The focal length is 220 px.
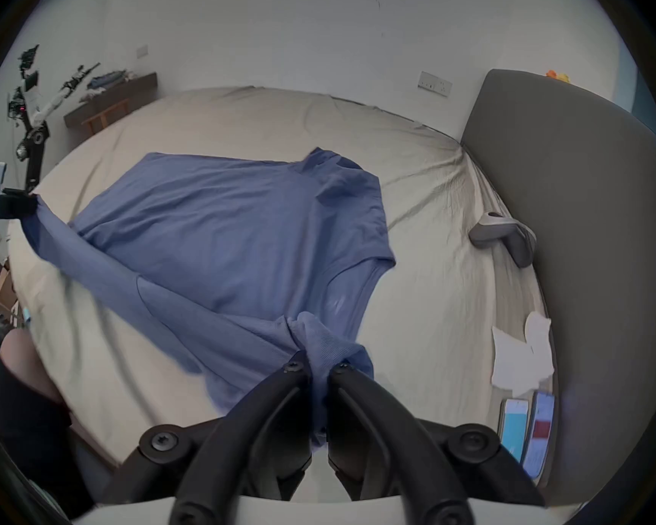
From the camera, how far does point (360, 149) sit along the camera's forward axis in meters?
0.54

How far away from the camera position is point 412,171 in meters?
0.52

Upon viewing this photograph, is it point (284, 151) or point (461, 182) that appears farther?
point (461, 182)

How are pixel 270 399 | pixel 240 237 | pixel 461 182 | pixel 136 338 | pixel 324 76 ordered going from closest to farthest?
1. pixel 270 399
2. pixel 136 338
3. pixel 240 237
4. pixel 461 182
5. pixel 324 76

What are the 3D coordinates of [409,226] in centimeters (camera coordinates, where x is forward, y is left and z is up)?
(36.8, -14.7, 6.4)

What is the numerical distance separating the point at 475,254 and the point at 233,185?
47.7cm

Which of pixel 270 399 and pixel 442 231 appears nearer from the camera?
pixel 270 399

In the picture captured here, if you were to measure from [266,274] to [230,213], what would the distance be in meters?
0.13

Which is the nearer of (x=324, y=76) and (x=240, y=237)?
(x=240, y=237)

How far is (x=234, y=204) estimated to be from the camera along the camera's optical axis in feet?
1.05

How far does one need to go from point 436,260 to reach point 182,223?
0.41 m

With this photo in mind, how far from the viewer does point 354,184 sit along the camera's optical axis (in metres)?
0.40

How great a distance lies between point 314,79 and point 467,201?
108.1 cm

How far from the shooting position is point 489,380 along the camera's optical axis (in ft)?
0.72

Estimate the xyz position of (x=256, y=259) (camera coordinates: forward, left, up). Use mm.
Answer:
(268, 93, 4)

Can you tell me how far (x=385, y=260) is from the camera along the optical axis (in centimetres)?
30.9

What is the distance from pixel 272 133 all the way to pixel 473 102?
3.613ft

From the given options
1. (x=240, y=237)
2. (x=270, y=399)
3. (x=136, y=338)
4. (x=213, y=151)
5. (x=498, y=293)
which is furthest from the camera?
(x=213, y=151)

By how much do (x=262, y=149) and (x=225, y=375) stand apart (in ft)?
1.58

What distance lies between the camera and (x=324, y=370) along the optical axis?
0.09m

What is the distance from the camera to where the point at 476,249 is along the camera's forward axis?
0.37m

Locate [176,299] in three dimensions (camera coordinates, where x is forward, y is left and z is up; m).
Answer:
(0.205, 0.174, -0.043)

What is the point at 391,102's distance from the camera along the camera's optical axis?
0.95 metres
